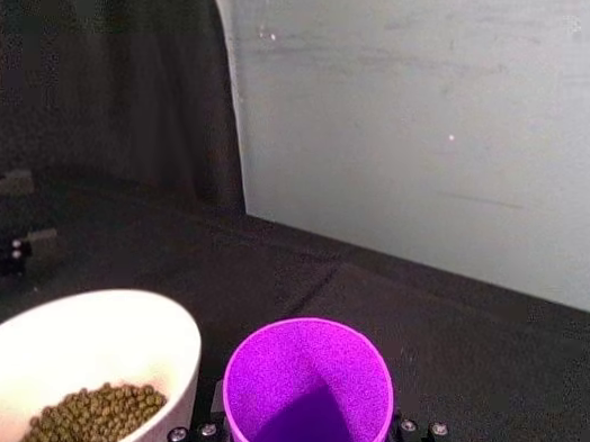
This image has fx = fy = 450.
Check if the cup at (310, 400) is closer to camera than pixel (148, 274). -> yes
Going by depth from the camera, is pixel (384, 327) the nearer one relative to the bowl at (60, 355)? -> no
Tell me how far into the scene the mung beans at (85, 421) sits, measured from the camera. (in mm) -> 259 millimeters
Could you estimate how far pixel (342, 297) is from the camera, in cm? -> 39.3 centimeters
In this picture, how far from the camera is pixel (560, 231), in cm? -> 63.6 centimeters
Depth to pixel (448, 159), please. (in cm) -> 68.6 centimeters
